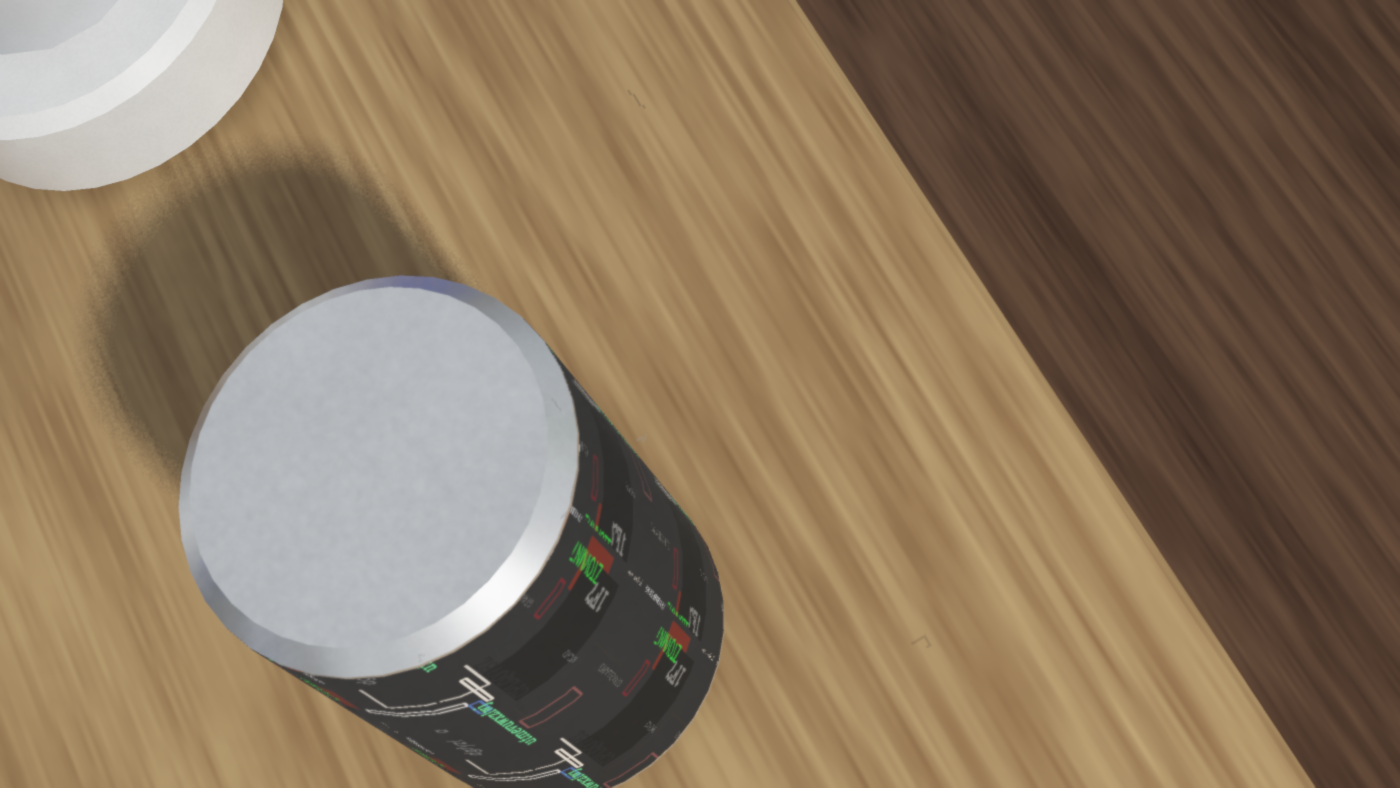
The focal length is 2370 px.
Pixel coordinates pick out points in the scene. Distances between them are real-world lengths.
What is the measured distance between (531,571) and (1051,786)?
0.130m

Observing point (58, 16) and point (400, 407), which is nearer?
point (400, 407)

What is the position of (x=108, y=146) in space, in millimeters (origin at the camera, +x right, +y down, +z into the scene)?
(-140, -59, 562)

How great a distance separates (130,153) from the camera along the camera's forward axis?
0.567 m

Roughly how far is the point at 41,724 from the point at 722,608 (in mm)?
160

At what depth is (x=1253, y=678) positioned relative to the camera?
1.095 meters

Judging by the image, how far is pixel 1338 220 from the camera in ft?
3.825

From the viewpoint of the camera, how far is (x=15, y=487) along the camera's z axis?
0.557m

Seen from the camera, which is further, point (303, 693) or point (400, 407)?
point (303, 693)

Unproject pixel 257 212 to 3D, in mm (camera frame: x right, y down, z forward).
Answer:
(-106, -43, 567)

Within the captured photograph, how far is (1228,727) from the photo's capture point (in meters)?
0.464

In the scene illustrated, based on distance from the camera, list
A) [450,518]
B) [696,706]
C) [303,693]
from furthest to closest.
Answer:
[303,693], [696,706], [450,518]

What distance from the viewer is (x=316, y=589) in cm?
40.2

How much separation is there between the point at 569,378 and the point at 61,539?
7.33 inches

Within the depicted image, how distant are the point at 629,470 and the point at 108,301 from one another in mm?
187

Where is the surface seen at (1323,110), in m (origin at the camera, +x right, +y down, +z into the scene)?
(0.312, -0.142, 1.189)

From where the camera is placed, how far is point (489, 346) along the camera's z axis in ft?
1.347

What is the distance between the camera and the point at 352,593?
0.400 metres

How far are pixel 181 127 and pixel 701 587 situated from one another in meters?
0.185

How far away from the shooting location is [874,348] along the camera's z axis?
1.683 ft

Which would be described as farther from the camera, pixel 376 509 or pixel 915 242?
pixel 915 242

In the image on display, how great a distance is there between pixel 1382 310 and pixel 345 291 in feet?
2.689

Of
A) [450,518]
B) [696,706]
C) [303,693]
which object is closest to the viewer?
[450,518]
